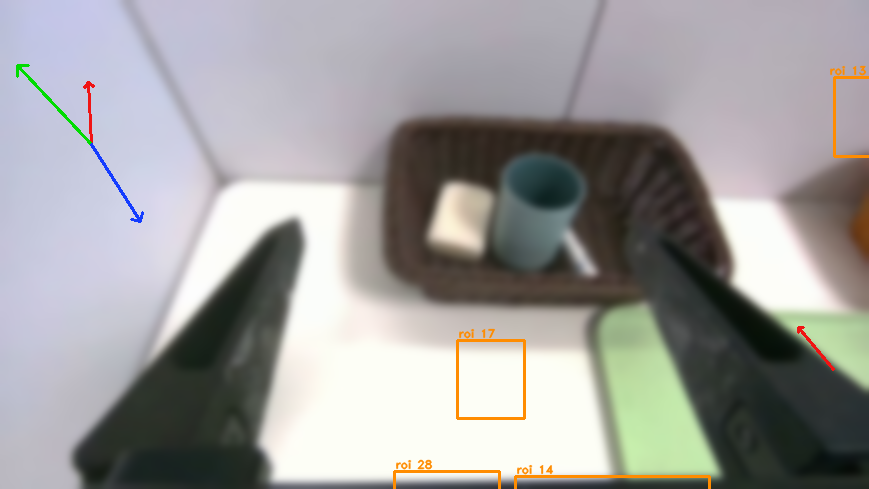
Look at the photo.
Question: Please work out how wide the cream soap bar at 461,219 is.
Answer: roughly 6.1 cm

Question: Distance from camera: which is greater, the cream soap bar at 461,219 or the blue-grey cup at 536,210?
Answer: The cream soap bar, I'd say.

